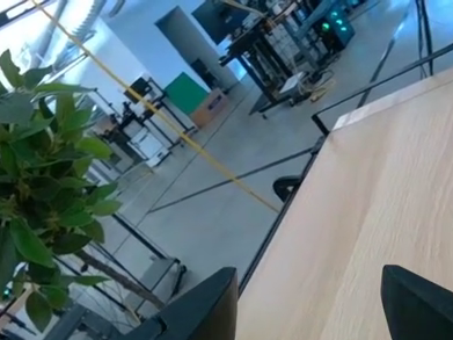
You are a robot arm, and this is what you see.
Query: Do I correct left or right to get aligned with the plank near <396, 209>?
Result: Looks like right.
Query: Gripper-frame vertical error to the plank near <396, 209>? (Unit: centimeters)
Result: The gripper should go 3.8cm down.
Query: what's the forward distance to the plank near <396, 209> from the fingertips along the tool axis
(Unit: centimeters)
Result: 16.9cm along the approach axis.
